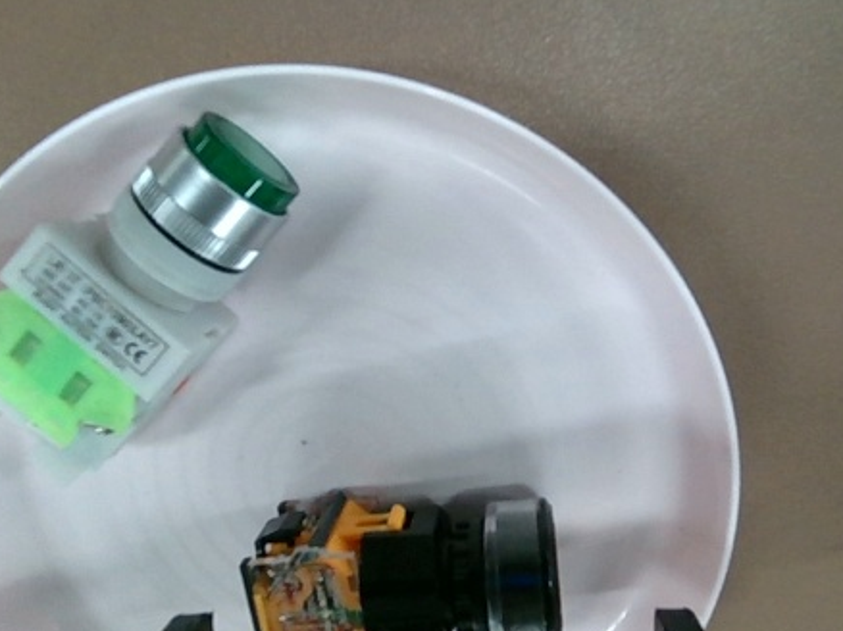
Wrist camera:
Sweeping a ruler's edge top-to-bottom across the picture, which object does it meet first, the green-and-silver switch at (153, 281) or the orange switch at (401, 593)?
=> the green-and-silver switch
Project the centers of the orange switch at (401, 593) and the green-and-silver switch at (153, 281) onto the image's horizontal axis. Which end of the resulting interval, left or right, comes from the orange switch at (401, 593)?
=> right
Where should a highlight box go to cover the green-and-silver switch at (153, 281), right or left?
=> left
